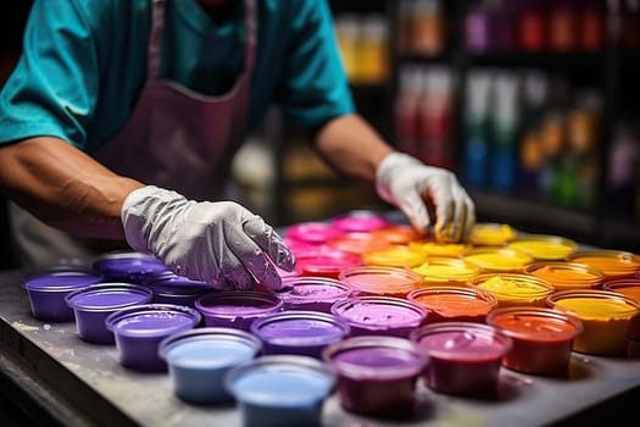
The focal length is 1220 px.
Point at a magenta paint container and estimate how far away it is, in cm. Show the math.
Pixel: (377, 375)
Opposite edges: (323, 358), (416, 386)
Size in the image = √((416 − 323)² + (386 − 358)²) = 97 px
Real size ≈ 7.5 cm
Distance = focal length × real size / size in the image = 1220 × 7.5 / 97 = 94.3 cm
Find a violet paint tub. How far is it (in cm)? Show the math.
Pixel: (148, 332)
Opposite edges: (117, 348), (193, 309)
Size in the image = √((193 − 117)² + (348 − 309)²) = 85 px
Real size ≈ 7.4 cm
Distance = focal length × real size / size in the image = 1220 × 7.4 / 85 = 106.2 cm
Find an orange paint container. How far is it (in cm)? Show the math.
Pixel: (536, 338)
Opposite edges: (487, 319), (571, 351)
Size in the image = √((571 − 487)² + (351 − 319)²) = 90 px
Real size ≈ 7.7 cm
Distance = focal length × real size / size in the image = 1220 × 7.7 / 90 = 104.4 cm
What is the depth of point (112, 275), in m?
1.26
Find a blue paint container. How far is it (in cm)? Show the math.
Pixel: (206, 361)
Opposite edges: (171, 377), (256, 338)
Size in the image = √((256 − 171)² + (377 − 338)²) = 94 px
Real size ≈ 7.6 cm
Distance = focal length × real size / size in the image = 1220 × 7.6 / 94 = 98.6 cm
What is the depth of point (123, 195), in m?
1.20
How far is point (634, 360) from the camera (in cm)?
108.1
